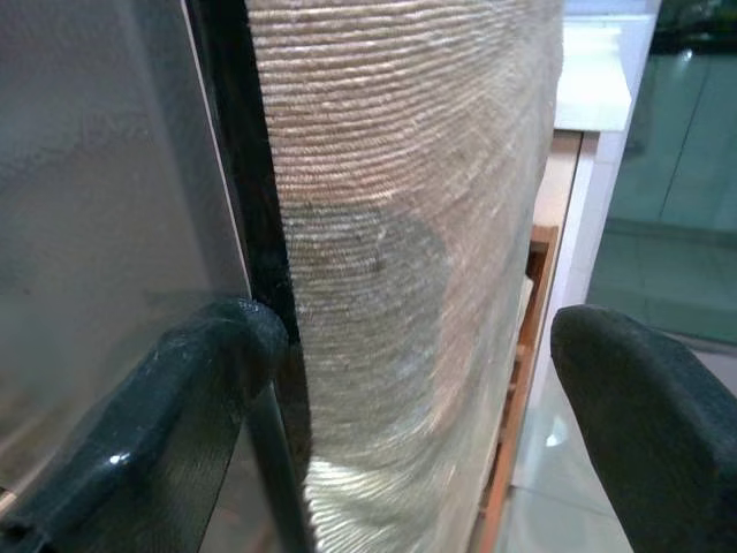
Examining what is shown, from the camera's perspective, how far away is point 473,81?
0.301 feet

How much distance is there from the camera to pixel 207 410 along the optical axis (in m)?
0.073

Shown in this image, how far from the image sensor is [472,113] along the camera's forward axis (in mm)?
95

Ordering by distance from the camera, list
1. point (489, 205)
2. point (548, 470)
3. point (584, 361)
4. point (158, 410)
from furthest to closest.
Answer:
point (548, 470), point (489, 205), point (584, 361), point (158, 410)

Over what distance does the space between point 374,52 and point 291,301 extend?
1.77 inches

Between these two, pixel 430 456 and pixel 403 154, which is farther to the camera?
pixel 430 456

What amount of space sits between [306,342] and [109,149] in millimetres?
51

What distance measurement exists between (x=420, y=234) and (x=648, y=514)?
5.9 centimetres

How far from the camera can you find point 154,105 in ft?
0.248

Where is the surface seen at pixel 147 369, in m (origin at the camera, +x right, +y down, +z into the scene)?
(-0.033, 0.013, 0.068)

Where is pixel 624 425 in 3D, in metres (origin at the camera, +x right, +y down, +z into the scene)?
(0.042, 0.024, 0.075)

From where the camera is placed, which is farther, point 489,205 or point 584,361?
point 489,205

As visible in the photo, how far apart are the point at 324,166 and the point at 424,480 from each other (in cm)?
10.7

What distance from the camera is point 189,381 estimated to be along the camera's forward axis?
6.7 cm

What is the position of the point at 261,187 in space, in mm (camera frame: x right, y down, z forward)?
(-18, -15, 76)

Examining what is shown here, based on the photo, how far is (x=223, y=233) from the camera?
0.282 ft

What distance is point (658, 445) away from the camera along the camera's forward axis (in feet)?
0.219

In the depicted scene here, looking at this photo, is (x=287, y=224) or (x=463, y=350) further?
(x=463, y=350)

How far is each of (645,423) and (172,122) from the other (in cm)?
8.9

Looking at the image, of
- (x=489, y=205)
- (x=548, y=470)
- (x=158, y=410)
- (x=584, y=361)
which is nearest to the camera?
(x=158, y=410)

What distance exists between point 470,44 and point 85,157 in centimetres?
7.6

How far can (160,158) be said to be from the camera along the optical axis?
81 mm

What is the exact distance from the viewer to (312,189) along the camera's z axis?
76mm
